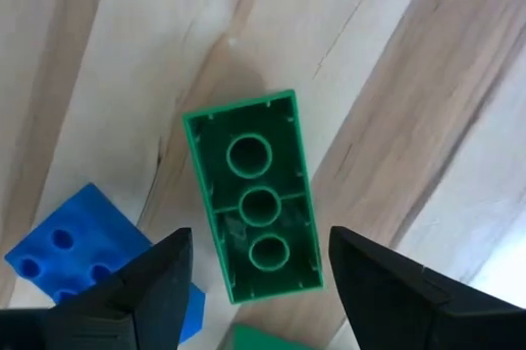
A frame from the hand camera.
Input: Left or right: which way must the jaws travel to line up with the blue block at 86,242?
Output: Pretty sure it's left.
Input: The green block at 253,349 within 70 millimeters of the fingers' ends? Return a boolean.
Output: true
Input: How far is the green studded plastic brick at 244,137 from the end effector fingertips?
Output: 36 millimeters.
